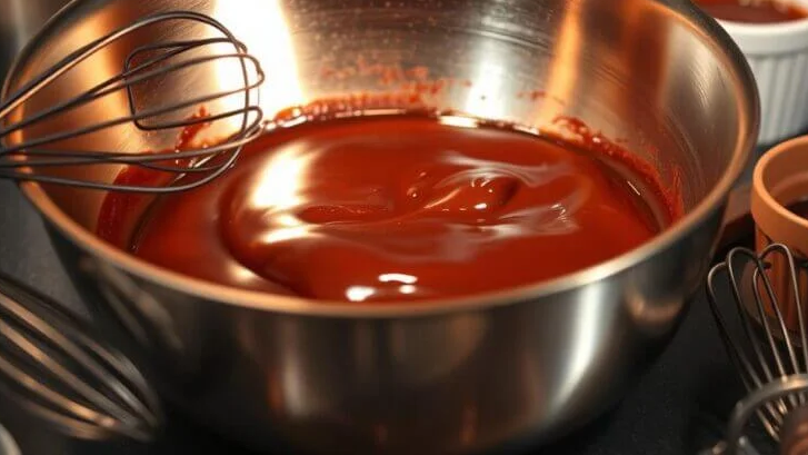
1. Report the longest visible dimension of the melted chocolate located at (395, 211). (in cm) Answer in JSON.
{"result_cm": 18.4}
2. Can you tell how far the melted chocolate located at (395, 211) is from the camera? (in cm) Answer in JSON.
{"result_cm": 69.7}
